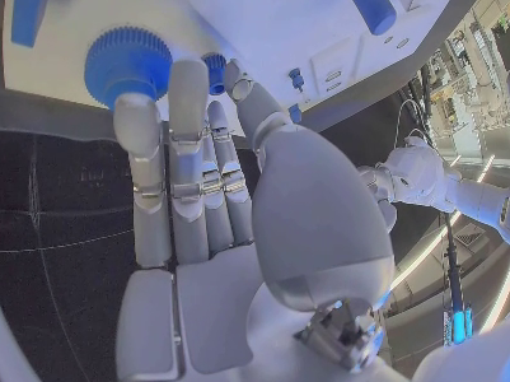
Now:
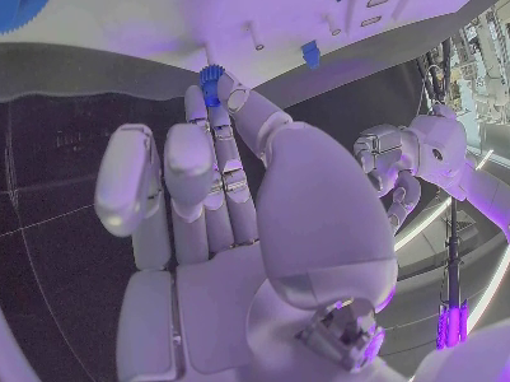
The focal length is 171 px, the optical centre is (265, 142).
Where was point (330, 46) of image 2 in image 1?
[308, 105]
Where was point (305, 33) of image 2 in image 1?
[288, 101]
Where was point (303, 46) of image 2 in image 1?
[289, 109]
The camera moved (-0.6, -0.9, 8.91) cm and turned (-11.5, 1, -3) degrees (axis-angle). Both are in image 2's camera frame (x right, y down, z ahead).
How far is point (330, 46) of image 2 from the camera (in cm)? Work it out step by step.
In image 1: (308, 105)
Lens distortion: too large to triangulate
Depth by eye ≈ 21.9 cm
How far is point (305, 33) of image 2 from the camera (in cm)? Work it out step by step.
In image 1: (288, 101)
Lens distortion: too large to triangulate
Depth by eye ≈ 16.9 cm
